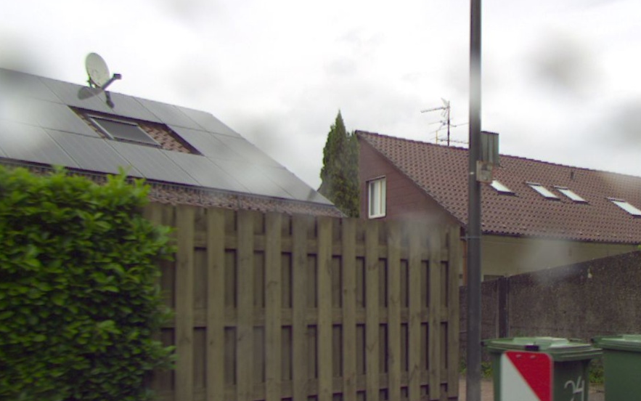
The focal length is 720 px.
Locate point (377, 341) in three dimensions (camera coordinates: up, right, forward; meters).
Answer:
(-1.25, 0.53, 6.55)

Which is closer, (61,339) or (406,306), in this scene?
(61,339)

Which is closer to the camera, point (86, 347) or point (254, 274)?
point (86, 347)

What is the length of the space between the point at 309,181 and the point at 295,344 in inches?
396

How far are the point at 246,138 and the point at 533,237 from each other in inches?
378

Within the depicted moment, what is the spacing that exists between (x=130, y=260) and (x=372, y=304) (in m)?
2.38

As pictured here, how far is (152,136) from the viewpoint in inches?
592

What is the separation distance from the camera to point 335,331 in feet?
20.8

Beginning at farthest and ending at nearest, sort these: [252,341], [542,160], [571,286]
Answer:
1. [542,160]
2. [571,286]
3. [252,341]

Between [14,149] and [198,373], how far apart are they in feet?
22.8

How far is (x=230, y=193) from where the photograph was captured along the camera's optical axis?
1335 centimetres

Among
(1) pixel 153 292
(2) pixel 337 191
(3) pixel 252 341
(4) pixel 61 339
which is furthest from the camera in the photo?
(2) pixel 337 191

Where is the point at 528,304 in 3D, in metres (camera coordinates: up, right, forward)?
(-1.73, 3.60, 12.26)

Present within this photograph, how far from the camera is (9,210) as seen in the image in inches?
183

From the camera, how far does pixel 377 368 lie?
21.4ft

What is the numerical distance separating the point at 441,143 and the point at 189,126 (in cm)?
1260

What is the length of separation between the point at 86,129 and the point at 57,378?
9.40 m

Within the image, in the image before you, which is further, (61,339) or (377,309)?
(377,309)

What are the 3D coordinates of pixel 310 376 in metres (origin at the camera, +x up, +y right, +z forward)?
(-1.45, -0.08, 6.06)

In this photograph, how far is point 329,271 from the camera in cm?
632

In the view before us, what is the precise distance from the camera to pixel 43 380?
462 cm

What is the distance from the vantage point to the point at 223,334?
564cm

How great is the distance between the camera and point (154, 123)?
53.4 ft
